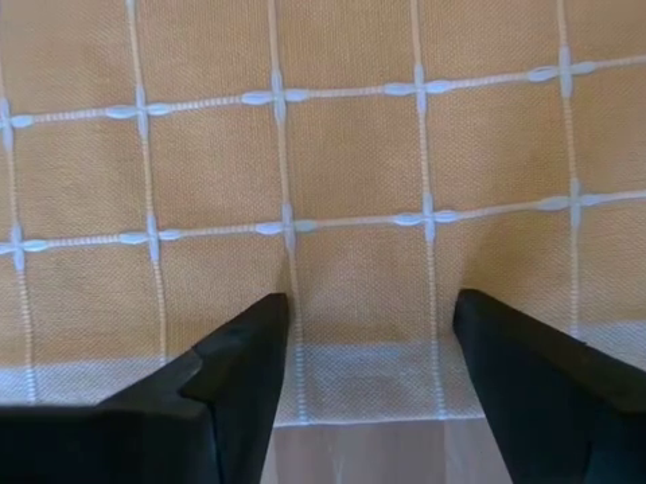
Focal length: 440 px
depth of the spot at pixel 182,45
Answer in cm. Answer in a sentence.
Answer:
Looking through the camera, the spot at pixel 182,45 is about 10.9 centimetres away.
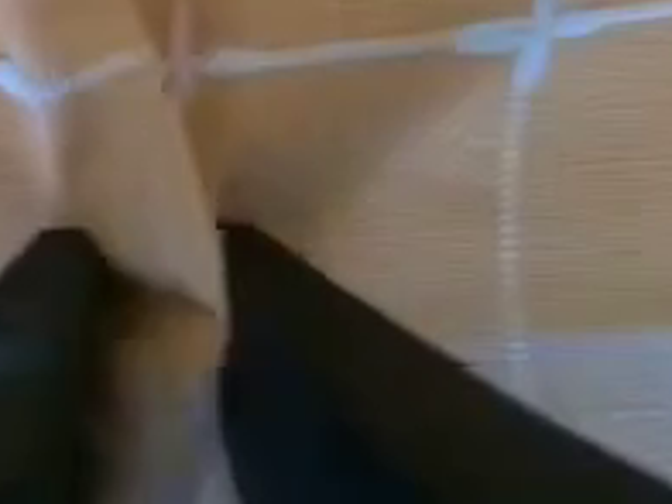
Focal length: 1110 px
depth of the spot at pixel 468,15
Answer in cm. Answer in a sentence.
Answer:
Looking through the camera, the spot at pixel 468,15 is about 11.7 centimetres away.
